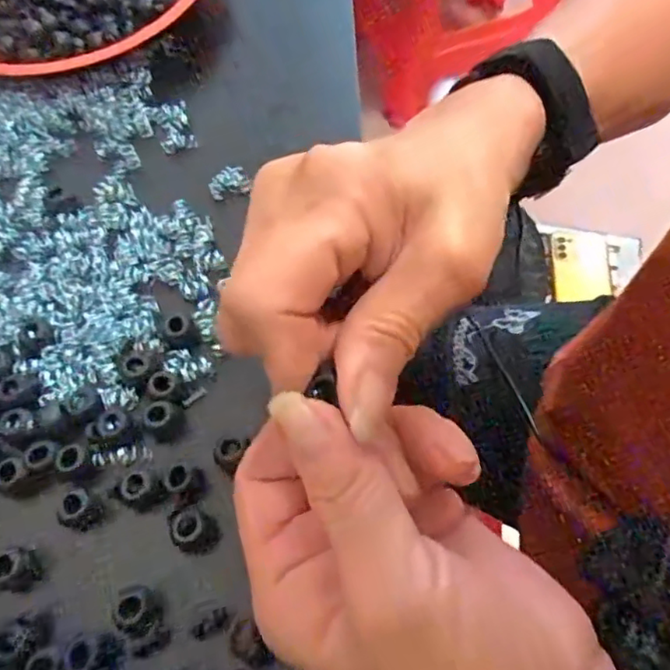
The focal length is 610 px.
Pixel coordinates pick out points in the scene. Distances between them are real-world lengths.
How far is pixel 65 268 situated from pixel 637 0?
0.992 feet

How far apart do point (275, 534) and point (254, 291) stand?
0.07m

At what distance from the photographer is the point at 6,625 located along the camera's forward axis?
0.23 m

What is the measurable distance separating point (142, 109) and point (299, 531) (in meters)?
0.28

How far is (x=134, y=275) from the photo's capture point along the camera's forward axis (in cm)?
29.5

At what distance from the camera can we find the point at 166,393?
261mm

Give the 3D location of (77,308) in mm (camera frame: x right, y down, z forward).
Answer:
(-123, -13, 288)

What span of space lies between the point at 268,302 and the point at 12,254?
0.21 meters

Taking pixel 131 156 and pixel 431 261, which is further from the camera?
pixel 131 156

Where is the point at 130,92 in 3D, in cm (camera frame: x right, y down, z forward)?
(-12.3, -14.6, 35.7)

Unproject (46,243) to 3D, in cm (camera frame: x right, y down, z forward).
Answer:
(-14.8, -4.8, 30.8)

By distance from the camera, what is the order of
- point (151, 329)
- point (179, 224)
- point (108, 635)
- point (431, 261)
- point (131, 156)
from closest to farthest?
point (431, 261), point (108, 635), point (151, 329), point (179, 224), point (131, 156)

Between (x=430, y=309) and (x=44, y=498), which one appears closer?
(x=430, y=309)

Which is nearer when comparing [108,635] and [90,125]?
[108,635]

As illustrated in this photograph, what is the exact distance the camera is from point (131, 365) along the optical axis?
0.27m

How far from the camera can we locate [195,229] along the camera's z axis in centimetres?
30.6

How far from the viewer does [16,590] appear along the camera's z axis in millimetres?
230

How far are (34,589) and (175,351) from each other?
0.11 m

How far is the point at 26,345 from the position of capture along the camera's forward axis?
28.0 cm

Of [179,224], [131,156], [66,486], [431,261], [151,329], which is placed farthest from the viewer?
[131,156]

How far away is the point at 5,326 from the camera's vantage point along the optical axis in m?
0.28

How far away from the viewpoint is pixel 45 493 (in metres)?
0.24

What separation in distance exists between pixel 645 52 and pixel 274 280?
238 millimetres
